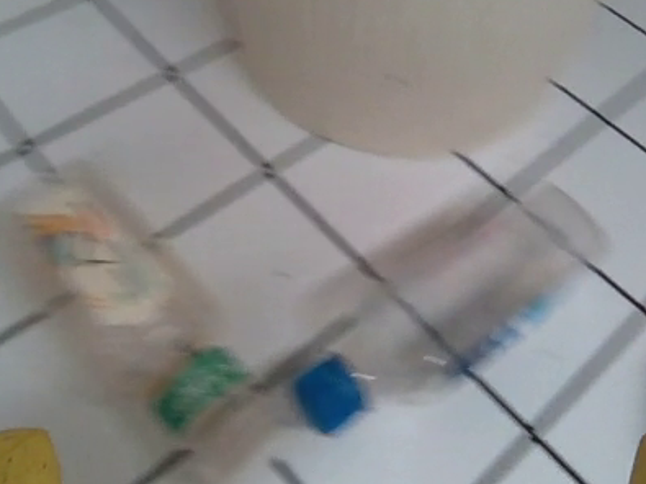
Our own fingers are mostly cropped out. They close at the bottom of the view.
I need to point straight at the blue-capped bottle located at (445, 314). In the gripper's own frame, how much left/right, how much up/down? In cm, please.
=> The sideways and vertical offset from the gripper's axis to the blue-capped bottle located at (445, 314) is 5.3 centimetres to the right and 11.3 centimetres down.
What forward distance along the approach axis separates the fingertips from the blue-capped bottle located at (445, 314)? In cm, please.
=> 20.6 centimetres in the pointing direction.
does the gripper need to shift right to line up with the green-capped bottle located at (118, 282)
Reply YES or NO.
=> NO
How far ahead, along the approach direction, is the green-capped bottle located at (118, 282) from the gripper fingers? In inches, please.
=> Estimated 6.3 inches.
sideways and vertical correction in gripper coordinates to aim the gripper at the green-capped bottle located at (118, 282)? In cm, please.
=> You'd move 9.2 centimetres to the left and 6.6 centimetres down.
